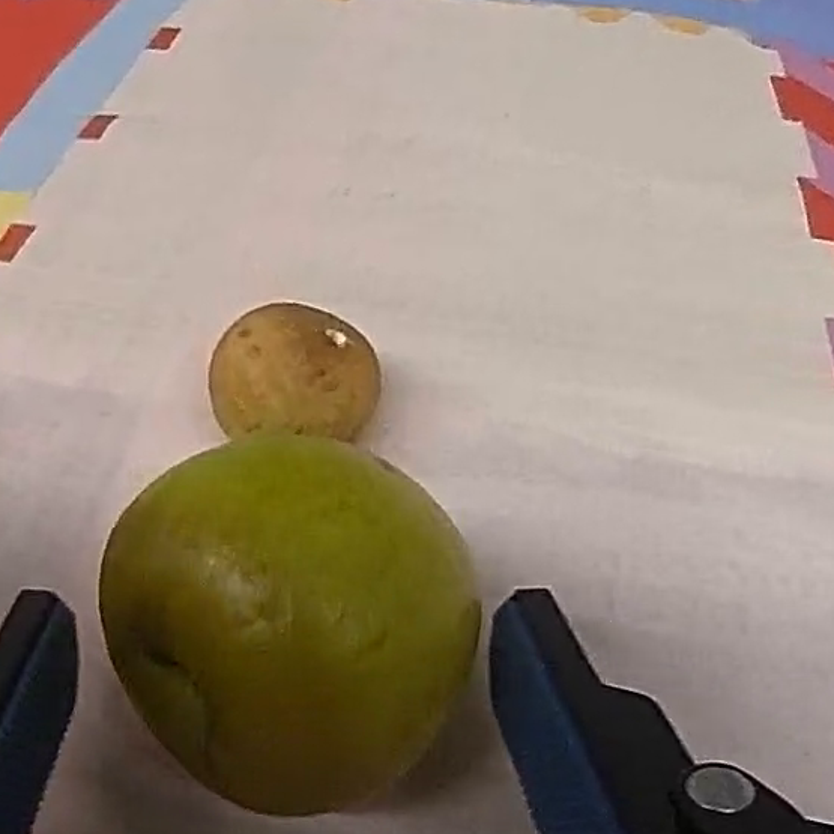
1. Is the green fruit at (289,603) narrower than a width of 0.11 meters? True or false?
true
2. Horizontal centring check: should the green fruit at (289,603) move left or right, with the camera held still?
right
